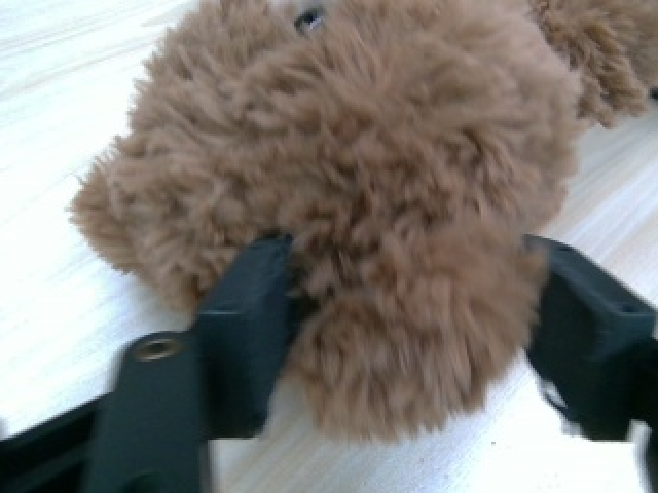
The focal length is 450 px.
Q1. Check whether the distance from the camera to pixel column 218, row 323 exceeds 5.3 centimeters.
[A] No
[B] Yes
A1. [B]

Q2. Looking at this photo, what's the depth of pixel column 556, row 177?
[A] 5.8 centimeters
[B] 9.5 centimeters
[C] 3.6 centimeters
[D] 2.2 centimeters
A2. [B]

Q3. the camera and pixel column 521, row 226 less than 6 centimeters apart?
[A] No
[B] Yes
A3. [A]

Q4. What depth does the camera see the bear near column 393, row 185 at?
[A] 31.4 centimeters
[B] 8.8 centimeters
[C] 59.3 centimeters
[D] 16.7 centimeters
A4. [B]

Q5. What's the as-the-crow-flies distance from pixel column 556, row 177 to the bear near column 393, row 185?
[A] 7.4 centimeters
[B] 3.8 centimeters
A5. [B]

